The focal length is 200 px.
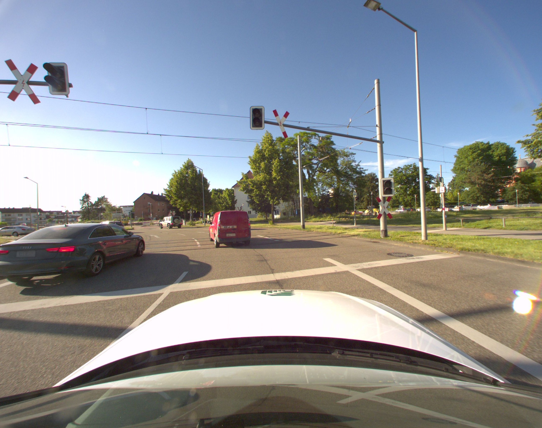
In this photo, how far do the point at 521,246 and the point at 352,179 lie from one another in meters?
30.5

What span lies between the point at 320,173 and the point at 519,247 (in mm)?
30961

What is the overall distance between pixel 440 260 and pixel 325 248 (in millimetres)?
3754

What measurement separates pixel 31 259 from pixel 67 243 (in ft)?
1.97

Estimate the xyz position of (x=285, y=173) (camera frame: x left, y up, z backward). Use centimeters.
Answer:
(-129, 451, -2348)

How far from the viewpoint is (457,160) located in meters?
75.7

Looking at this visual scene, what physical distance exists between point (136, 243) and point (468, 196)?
83.9 meters

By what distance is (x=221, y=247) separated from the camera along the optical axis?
964 centimetres

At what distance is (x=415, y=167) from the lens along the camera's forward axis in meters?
66.9

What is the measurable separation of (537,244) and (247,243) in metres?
10.8

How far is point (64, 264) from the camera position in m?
4.53

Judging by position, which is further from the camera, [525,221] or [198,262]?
[525,221]

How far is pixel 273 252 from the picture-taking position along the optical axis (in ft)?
26.0

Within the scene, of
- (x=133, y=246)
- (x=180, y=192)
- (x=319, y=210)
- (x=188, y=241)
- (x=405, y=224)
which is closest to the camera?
(x=133, y=246)

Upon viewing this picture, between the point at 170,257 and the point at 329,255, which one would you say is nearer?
the point at 329,255

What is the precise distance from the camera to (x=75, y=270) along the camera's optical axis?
4789 mm

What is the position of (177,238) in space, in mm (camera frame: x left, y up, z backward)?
(6893, -1813, -14302)

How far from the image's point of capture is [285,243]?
1030 centimetres

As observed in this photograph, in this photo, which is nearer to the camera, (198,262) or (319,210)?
(198,262)

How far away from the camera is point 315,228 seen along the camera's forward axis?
1768 cm

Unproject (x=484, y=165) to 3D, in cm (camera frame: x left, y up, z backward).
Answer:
(-7025, 1575, -6784)

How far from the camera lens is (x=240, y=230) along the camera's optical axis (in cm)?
951

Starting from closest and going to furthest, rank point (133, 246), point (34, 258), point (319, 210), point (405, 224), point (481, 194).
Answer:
point (34, 258) < point (133, 246) < point (405, 224) < point (319, 210) < point (481, 194)
